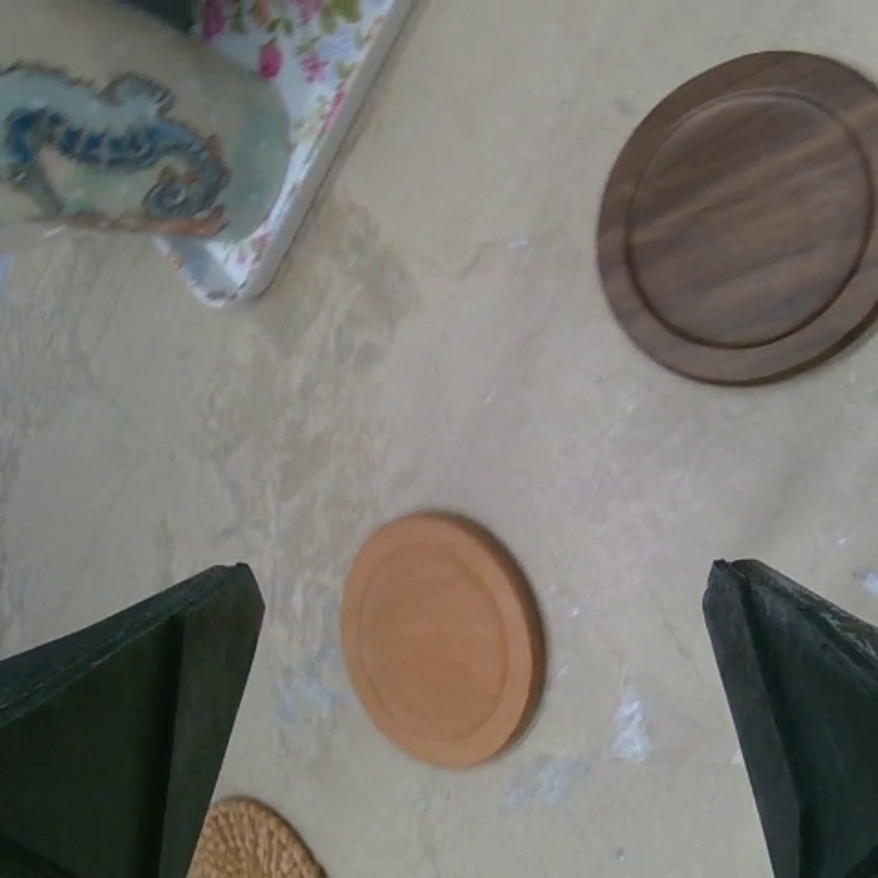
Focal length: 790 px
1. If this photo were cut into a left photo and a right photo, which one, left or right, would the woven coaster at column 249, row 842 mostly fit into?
Left
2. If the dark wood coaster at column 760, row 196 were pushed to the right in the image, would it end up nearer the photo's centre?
No
